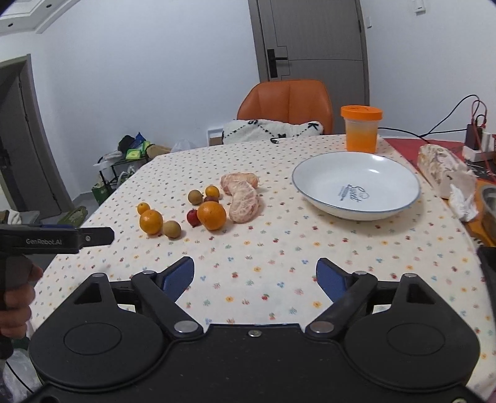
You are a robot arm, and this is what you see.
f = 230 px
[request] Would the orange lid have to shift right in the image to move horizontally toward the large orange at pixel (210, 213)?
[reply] No
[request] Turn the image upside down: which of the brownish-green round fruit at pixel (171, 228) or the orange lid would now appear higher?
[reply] The brownish-green round fruit
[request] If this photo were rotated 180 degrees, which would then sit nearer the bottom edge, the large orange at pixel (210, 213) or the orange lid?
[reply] The orange lid
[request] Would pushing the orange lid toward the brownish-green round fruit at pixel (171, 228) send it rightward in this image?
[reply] No
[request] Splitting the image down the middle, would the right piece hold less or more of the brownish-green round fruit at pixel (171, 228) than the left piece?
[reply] Less
